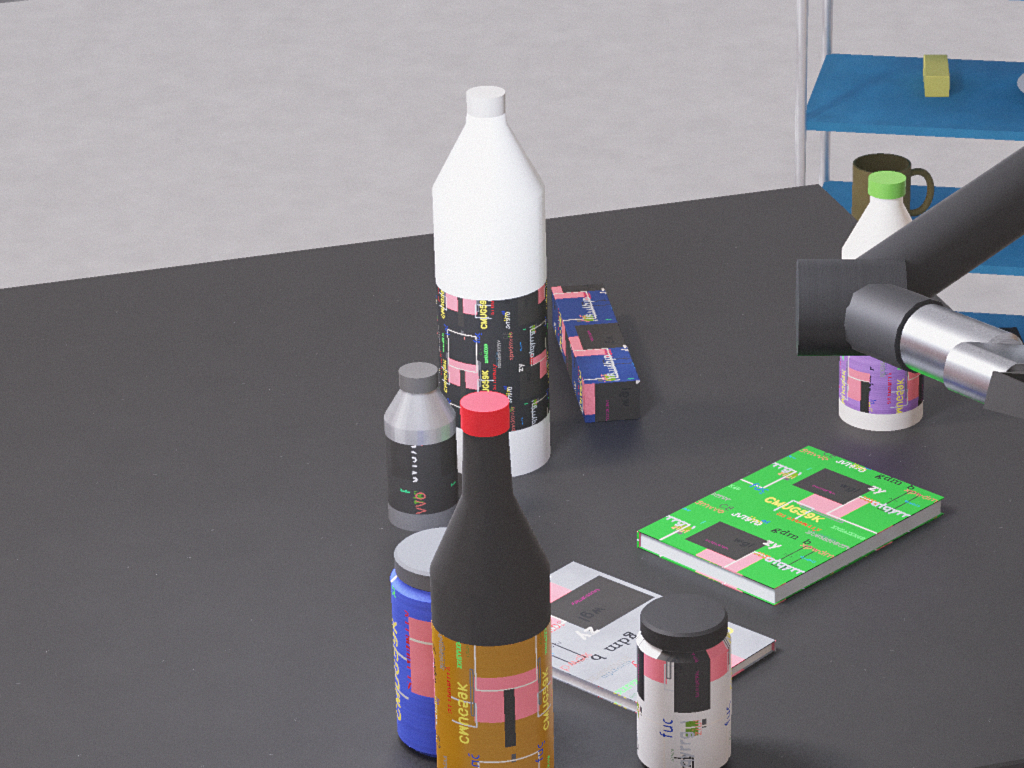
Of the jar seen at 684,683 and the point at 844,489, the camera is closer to the jar seen at 684,683.
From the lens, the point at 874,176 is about 2.52m away.
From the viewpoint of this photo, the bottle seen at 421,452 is 2.40m away.
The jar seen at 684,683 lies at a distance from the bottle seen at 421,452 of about 0.42m.
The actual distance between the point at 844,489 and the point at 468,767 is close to 0.55m.
